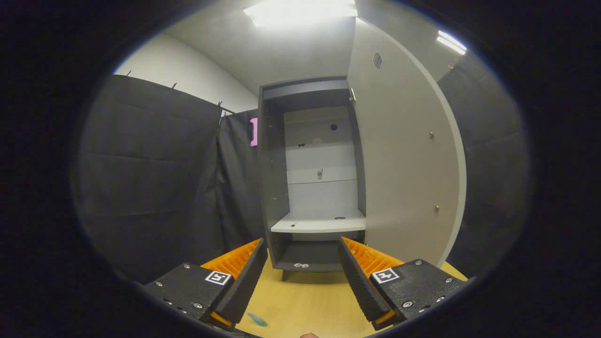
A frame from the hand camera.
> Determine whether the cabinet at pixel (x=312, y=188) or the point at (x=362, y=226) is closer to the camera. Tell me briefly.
Closer: the point at (x=362, y=226)
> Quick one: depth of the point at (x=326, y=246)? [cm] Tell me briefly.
63.9 centimetres.
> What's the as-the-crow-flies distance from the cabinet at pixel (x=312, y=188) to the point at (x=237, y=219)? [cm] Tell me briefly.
Around 64.5 centimetres, point to point.
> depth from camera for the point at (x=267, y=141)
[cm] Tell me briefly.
Close to 54.4 centimetres.
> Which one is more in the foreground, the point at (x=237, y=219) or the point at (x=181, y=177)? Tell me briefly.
That would be the point at (x=181, y=177).
